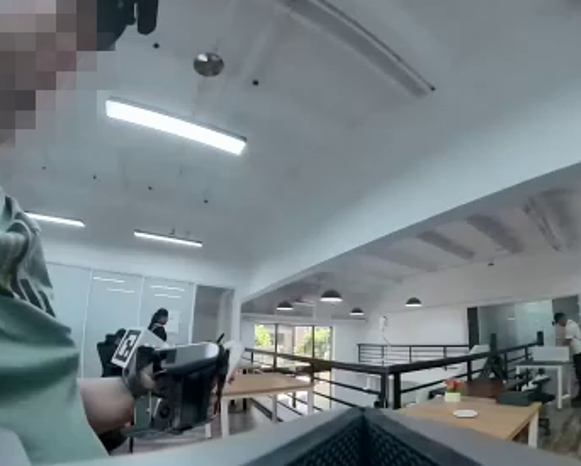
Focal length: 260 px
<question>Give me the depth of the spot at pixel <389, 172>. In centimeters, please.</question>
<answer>~235 cm</answer>
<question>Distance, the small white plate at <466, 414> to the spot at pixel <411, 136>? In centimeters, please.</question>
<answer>~230 cm</answer>
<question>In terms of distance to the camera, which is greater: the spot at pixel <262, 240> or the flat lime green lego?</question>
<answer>no flat lime green lego in view</answer>
